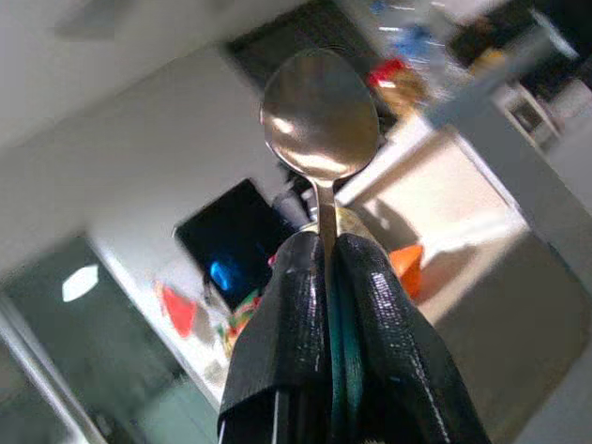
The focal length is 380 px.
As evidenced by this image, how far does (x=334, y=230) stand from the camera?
0.12 m

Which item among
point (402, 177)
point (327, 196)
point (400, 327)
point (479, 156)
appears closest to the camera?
point (400, 327)

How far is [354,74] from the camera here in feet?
0.43

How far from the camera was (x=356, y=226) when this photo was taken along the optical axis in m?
0.90

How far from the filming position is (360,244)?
0.301ft

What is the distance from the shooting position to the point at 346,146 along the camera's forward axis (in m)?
0.12

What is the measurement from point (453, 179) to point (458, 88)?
0.15 m

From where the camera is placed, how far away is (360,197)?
3.166 feet

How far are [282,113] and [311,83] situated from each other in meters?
0.01

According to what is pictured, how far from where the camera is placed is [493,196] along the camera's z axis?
599mm

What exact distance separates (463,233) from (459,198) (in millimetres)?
74

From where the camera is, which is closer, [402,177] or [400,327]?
[400,327]

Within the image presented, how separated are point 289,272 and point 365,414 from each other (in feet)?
0.10

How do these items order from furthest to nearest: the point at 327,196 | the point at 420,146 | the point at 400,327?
1. the point at 420,146
2. the point at 327,196
3. the point at 400,327

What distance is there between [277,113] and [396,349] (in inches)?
3.60

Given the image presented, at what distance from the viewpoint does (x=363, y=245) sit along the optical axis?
91mm

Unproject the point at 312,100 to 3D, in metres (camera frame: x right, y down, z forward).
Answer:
(0.006, -0.040, 0.127)

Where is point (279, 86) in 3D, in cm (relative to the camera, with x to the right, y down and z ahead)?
(-0.6, -4.6, 13.0)

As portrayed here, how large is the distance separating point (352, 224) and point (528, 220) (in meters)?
0.39

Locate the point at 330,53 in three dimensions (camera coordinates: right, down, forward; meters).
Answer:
(0.012, -0.059, 0.134)

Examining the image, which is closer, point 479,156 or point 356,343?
point 356,343

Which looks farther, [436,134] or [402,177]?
[402,177]

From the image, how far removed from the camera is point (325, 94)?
5.04 inches
